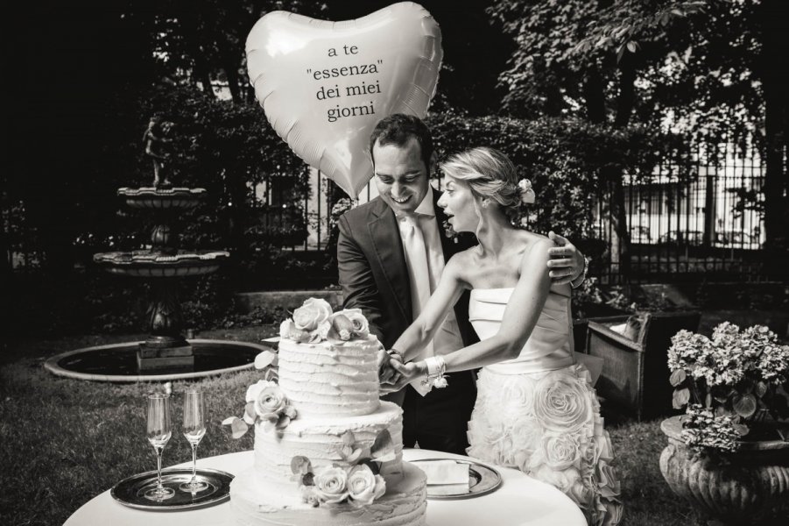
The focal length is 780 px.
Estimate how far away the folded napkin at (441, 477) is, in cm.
273.2
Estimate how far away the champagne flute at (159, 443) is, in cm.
280.3
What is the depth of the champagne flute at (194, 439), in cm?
284.0
